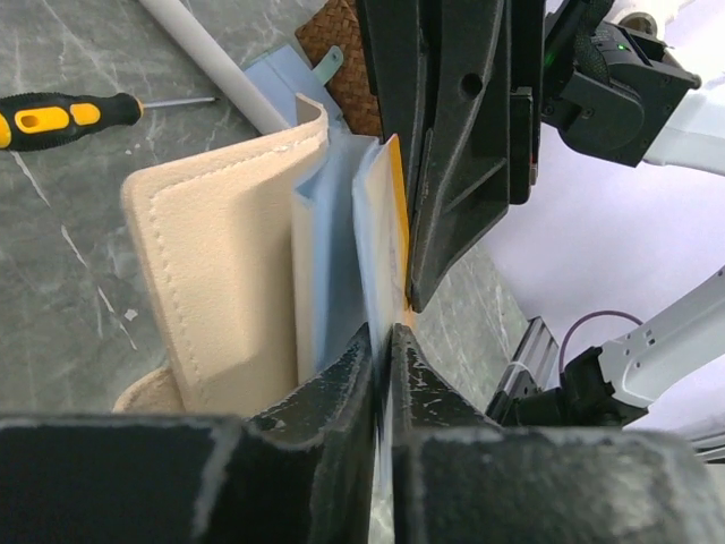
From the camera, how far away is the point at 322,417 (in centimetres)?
7.9

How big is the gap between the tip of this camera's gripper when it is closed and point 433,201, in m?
0.051

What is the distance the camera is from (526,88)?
0.647 feet

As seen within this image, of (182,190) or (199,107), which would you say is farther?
(199,107)

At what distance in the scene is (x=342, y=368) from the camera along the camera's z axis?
0.340 feet

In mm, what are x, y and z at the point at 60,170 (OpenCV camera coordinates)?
(-180, -61, 310)

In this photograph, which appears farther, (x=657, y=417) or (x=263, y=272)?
(x=657, y=417)

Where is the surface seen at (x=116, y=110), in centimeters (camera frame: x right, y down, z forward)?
(-16.0, -10.6, 33.4)

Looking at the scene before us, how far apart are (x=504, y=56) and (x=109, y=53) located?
1.061 feet

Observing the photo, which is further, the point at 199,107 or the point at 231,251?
the point at 199,107

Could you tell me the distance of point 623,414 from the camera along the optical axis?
0.491m

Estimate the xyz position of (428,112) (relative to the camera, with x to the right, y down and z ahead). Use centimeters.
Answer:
(2.5, -5.9, 17.9)

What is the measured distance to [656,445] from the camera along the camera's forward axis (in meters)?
0.032

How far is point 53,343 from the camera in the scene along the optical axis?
0.263 meters

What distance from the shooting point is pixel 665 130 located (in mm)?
269

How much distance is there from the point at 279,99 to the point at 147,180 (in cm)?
42.9

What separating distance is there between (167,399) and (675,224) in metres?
0.781

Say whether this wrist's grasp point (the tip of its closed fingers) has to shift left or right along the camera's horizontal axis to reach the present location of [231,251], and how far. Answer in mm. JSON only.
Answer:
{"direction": "left", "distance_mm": 39}

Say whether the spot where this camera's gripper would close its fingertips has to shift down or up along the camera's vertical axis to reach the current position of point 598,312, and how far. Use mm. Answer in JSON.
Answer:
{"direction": "down", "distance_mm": 44}

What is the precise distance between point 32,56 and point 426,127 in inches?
11.48

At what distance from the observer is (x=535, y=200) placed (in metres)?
0.785

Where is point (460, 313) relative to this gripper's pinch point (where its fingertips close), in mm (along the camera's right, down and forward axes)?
(119, 35, 472)

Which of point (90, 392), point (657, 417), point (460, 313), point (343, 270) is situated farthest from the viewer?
point (657, 417)

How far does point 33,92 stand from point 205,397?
0.287 metres

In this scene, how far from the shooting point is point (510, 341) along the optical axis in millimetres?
701

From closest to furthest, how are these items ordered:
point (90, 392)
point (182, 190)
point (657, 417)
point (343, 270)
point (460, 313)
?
point (182, 190) < point (343, 270) < point (90, 392) < point (460, 313) < point (657, 417)

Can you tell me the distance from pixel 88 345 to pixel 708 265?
2.613 feet
